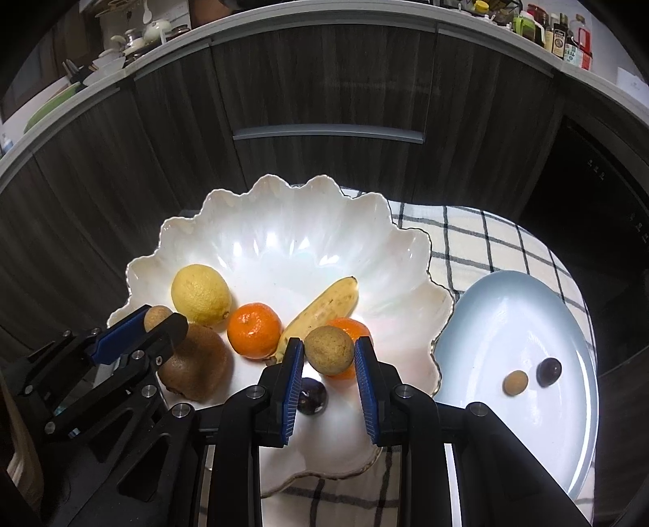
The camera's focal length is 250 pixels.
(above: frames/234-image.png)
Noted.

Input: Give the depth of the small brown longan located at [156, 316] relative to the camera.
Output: 125mm
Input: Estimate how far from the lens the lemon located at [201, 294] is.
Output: 191mm
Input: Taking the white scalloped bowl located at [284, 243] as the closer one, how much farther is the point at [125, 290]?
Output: 450mm
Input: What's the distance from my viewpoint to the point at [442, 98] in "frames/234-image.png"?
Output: 485mm
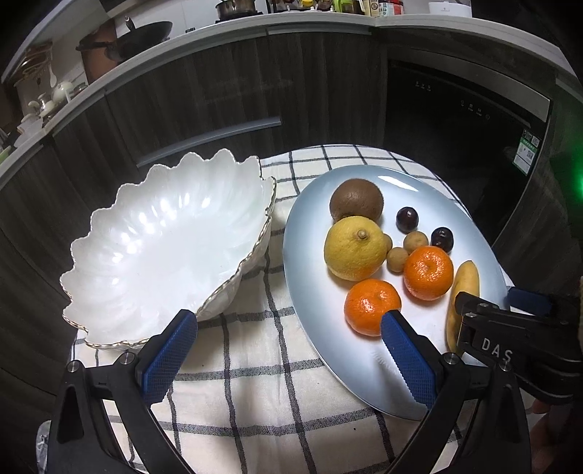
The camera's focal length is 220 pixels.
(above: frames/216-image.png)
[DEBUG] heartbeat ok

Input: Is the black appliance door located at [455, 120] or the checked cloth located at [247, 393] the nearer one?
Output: the checked cloth
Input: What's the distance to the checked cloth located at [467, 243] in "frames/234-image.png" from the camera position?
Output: 283mm
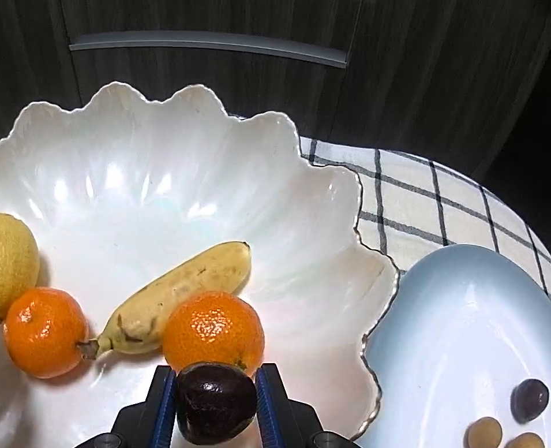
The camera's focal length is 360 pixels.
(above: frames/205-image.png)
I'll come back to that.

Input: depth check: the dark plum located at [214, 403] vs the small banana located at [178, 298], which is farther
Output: the small banana
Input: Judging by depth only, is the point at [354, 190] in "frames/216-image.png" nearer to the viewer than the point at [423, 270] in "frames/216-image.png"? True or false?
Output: false
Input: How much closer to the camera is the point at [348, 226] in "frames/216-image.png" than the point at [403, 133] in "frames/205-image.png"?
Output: 613mm
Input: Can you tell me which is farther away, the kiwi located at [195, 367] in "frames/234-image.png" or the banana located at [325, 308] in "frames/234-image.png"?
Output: the banana
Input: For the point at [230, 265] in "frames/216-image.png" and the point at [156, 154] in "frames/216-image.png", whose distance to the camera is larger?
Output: the point at [156, 154] in "frames/216-image.png"
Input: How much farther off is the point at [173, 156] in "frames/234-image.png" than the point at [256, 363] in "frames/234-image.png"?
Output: 542mm
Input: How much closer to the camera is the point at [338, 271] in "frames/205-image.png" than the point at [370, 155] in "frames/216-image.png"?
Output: 181mm
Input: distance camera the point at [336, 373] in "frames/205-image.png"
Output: 142mm
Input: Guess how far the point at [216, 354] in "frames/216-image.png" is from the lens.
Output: 179mm
